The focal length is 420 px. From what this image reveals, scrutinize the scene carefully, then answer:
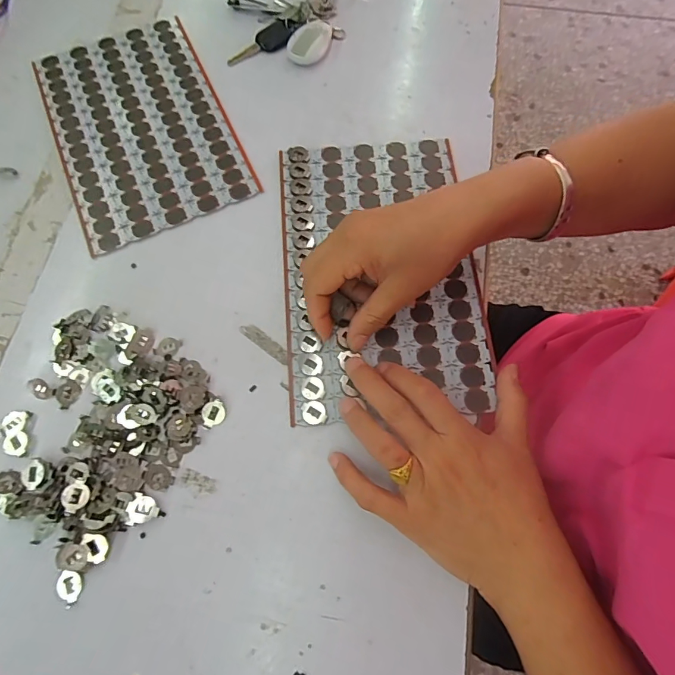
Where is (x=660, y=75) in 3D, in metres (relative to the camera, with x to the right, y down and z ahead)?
(1.075, -0.873, 1.411)

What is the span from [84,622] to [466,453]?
0.266m

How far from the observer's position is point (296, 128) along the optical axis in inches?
15.46

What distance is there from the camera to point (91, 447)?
30.0cm

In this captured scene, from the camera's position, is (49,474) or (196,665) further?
(49,474)

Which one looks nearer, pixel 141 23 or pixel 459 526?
pixel 459 526

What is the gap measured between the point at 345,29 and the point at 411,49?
0.073 metres

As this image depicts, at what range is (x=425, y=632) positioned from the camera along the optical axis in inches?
10.54

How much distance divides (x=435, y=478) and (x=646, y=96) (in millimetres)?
1735

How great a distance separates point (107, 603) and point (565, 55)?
186.4 centimetres

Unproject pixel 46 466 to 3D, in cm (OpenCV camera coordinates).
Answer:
(-20.5, 9.1, 29.1)

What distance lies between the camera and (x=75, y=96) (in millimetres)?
406

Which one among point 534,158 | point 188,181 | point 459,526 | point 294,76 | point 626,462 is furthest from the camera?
point 294,76

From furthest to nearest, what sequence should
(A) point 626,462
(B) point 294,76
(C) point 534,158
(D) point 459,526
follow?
1. (B) point 294,76
2. (C) point 534,158
3. (D) point 459,526
4. (A) point 626,462

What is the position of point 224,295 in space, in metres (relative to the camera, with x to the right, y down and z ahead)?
(-0.093, -0.034, 0.338)

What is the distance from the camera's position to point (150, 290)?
1.114ft

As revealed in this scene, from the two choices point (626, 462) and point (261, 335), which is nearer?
point (626, 462)

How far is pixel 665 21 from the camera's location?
4.823ft

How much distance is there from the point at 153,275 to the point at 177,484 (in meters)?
0.168

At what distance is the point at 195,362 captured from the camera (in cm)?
32.2

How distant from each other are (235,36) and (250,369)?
0.364m

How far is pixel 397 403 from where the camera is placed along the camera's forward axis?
0.282 m

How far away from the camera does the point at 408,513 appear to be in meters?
0.265
